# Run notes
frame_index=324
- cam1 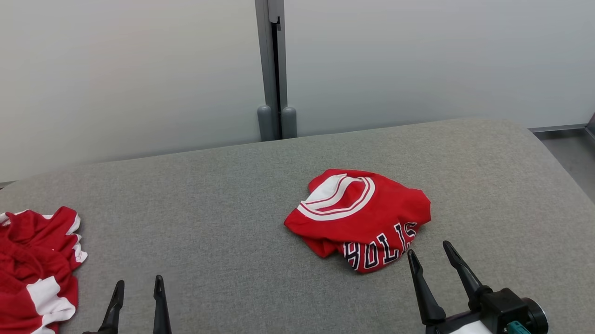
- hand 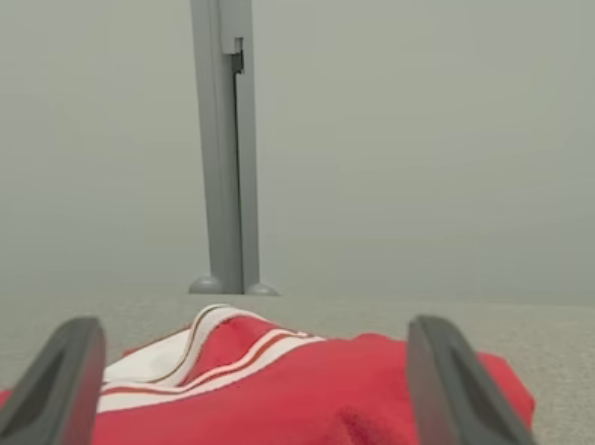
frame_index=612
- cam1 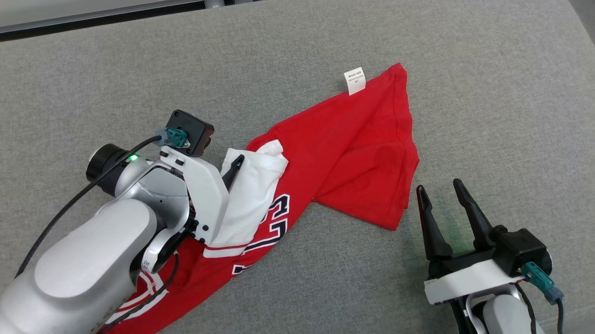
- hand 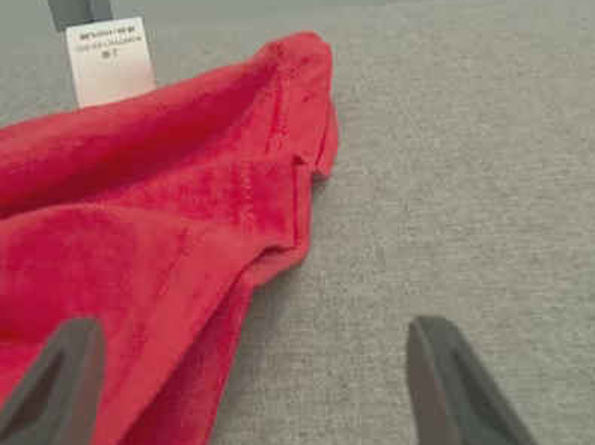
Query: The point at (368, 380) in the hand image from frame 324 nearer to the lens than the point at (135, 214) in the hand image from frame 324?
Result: yes
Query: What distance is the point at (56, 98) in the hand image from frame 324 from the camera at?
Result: roughly 76.2 centimetres
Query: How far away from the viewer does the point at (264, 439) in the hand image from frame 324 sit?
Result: roughly 21.4 centimetres
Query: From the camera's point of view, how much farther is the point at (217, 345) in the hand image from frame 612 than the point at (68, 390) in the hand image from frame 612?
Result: roughly 5.9 centimetres
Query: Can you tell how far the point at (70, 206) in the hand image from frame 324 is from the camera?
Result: roughly 80.0 centimetres
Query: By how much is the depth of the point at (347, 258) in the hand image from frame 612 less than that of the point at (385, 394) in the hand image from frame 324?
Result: 4.4 centimetres
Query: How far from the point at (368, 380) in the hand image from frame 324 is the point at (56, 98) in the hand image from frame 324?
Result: roughly 62.5 centimetres
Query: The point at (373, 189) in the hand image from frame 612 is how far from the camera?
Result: roughly 21.0 centimetres
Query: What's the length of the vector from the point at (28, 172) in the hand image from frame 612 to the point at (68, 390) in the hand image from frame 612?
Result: roughly 11.6 centimetres
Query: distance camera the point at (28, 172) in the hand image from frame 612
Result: roughly 18.6 centimetres
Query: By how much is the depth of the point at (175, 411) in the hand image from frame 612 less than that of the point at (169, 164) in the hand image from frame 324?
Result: 64.0 centimetres
